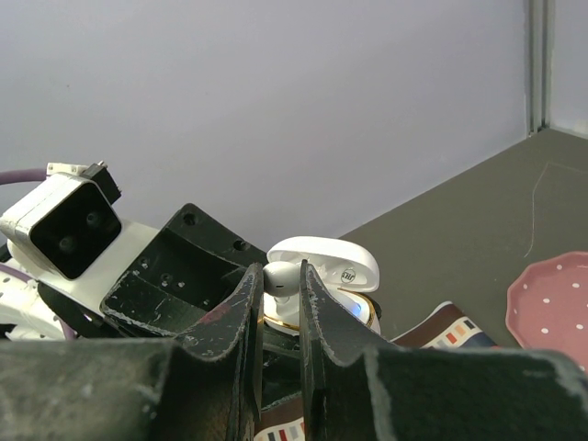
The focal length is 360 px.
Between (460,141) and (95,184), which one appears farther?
(460,141)

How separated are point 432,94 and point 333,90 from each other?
0.20 m

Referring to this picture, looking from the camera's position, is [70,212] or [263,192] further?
[263,192]

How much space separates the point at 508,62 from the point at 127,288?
773 mm

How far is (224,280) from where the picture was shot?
20.8 centimetres

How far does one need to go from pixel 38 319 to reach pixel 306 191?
45.6 cm

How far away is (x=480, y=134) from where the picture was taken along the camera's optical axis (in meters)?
0.73

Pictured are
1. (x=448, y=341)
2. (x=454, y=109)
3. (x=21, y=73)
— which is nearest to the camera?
(x=448, y=341)

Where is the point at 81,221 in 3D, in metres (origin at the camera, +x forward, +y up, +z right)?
(0.183, 0.001, -0.109)

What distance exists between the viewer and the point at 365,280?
15.0 cm

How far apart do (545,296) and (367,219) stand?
1.178ft

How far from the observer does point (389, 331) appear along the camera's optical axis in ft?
1.62

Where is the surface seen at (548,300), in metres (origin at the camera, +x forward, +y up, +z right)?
(0.432, -0.094, 0.308)

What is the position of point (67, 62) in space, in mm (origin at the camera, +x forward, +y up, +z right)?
(485, 220, -308)

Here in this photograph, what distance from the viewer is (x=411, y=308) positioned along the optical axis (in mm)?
508

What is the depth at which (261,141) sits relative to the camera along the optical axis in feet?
2.01

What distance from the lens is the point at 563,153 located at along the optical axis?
637 mm

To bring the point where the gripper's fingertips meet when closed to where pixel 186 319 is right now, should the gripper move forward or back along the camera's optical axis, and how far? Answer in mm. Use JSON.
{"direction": "forward", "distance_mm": 24}

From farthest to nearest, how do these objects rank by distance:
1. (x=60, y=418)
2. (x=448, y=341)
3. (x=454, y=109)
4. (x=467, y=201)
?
(x=454, y=109), (x=467, y=201), (x=448, y=341), (x=60, y=418)

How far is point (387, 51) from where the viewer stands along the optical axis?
23.62 inches

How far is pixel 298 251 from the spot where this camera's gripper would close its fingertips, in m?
0.01

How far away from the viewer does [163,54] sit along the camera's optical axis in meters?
0.51

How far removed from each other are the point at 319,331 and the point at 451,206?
62.4 centimetres

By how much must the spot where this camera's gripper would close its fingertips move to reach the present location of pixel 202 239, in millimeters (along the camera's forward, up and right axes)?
(49, 11, -46)

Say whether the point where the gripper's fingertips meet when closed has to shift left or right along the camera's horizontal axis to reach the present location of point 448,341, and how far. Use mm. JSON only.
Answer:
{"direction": "right", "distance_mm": 195}

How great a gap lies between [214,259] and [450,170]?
67.7 centimetres

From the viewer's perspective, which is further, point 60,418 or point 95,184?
point 95,184
